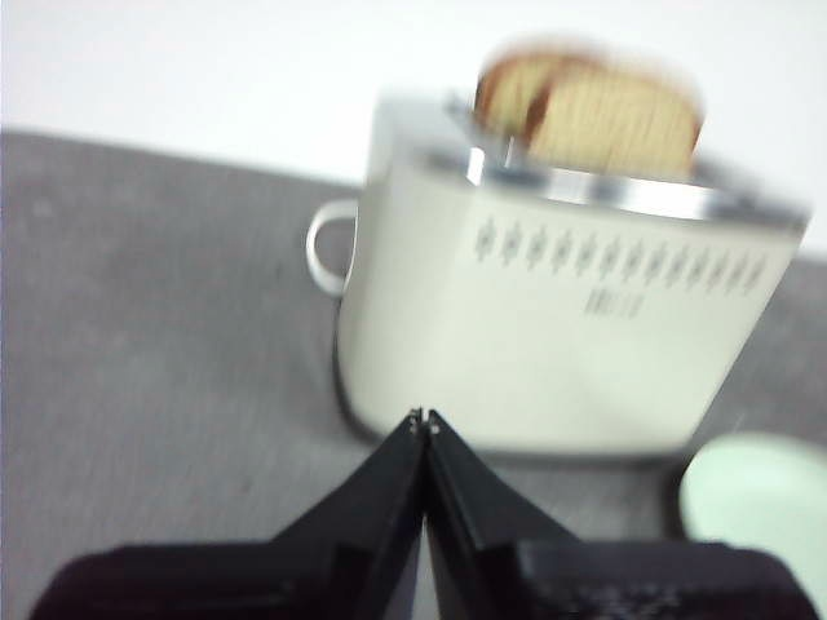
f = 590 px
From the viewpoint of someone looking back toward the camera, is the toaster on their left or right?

left

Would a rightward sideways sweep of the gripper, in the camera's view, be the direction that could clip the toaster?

yes

